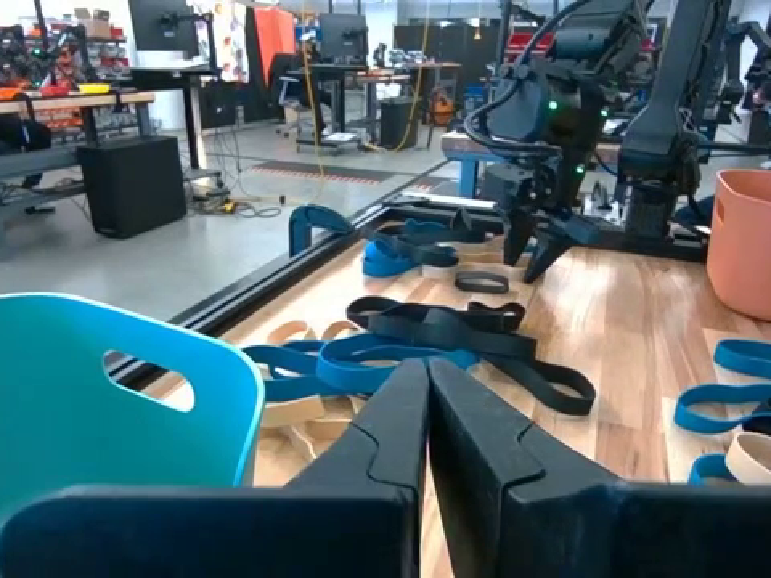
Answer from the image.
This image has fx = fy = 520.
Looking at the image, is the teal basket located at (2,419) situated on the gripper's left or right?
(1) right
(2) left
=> 2
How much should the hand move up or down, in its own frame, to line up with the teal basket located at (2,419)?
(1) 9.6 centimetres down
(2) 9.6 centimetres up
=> 1
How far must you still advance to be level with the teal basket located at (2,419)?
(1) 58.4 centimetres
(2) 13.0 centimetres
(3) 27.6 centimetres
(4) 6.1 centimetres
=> 2
